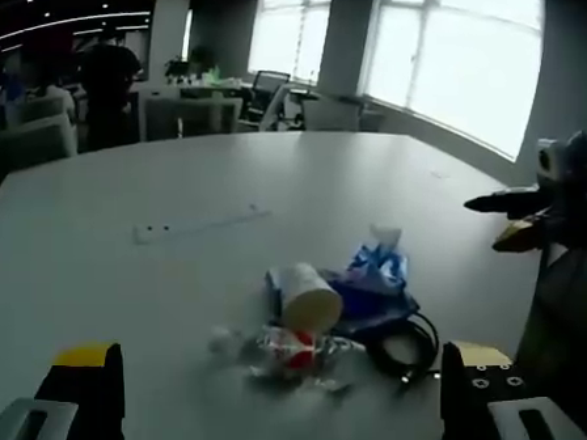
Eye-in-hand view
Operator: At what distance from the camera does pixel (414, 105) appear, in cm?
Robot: Estimated at 239.3cm.
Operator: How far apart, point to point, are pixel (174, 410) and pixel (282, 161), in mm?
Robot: Estimated: 768mm.
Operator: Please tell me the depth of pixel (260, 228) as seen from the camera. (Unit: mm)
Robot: Estimated at 545mm.
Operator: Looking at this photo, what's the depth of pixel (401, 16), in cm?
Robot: About 211.9cm.
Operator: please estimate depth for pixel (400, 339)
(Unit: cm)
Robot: About 34.7cm.
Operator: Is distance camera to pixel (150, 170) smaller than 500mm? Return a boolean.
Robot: False
